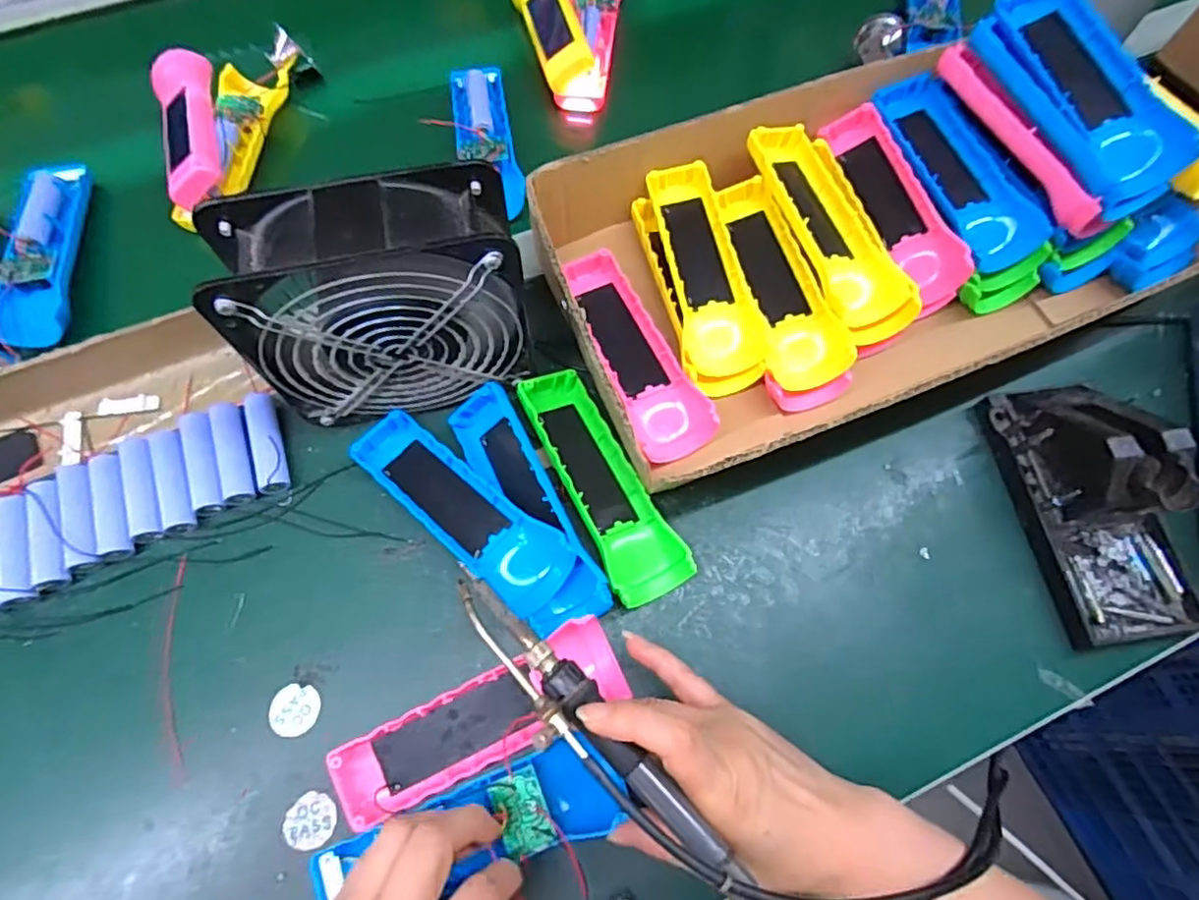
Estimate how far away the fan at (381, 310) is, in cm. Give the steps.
Edge pixels: (192, 301), (525, 303)
Physical span ≈ 18.9 cm
Span in pixels = sqrt((525 - 192)^2 + (303 - 301)^2) = 333 px
Focal length ≈ 620 px
Depth = focal length * physical span / span in pixels = 620 * 18.9 / 333 = 35.2 cm
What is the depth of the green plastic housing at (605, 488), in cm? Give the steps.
Edge pixels: (553, 373), (662, 597)
Physical span ≈ 15.5 cm
Span in pixels = sqrt((662 - 553)^2 + (597 - 373)^2) = 249 px
Depth = focal length * physical span / span in pixels = 620 * 15.5 / 249 = 38.6 cm
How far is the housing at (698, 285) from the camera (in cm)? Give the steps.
Edge pixels: (686, 164), (734, 382)
Physical span ≈ 14.6 cm
Span in pixels = sqrt((734 - 686)^2 + (382 - 164)^2) = 223 px
Depth = focal length * physical span / span in pixels = 620 * 14.6 / 223 = 40.6 cm
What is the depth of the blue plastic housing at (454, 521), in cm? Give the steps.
Edge pixels: (374, 425), (559, 592)
Physical span ≈ 15.0 cm
Span in pixels = sqrt((559 - 374)^2 + (592 - 425)^2) = 249 px
Depth = focal length * physical span / span in pixels = 620 * 15.0 / 249 = 37.3 cm
